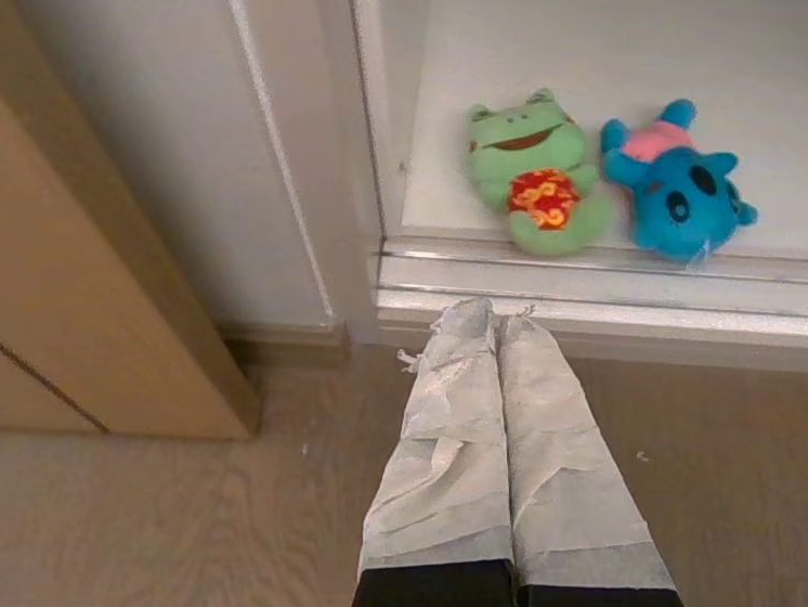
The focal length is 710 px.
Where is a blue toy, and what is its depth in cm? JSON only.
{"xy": [693, 211], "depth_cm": 67.9}
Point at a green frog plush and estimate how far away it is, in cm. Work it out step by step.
Pixel: (534, 177)
Endpoints: (509, 109), (565, 253)
Span in the image = √((565 - 509)² + (253 - 109)²) = 155 px
Actual span ≈ 16.6 cm
Depth = focal length · actual span / span in the image = 710 · 16.6 / 155 = 76.0 cm
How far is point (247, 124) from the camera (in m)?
0.473
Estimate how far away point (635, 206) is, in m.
0.717
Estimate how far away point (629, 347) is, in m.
0.774
